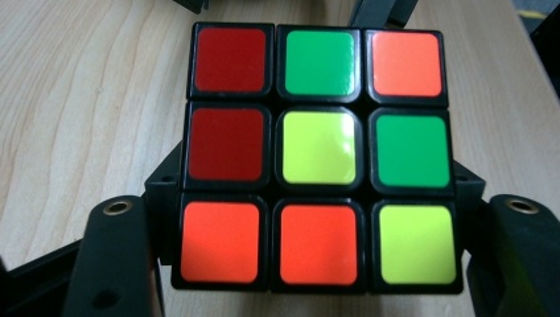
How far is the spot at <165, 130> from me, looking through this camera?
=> ~13.7 cm
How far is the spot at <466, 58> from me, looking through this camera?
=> ~16.0 cm
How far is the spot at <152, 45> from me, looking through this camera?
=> ~16.5 cm
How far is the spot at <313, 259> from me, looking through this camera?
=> ~5.0 cm
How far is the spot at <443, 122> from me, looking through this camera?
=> ~5.6 cm
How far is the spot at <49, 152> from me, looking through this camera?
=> ~13.1 cm
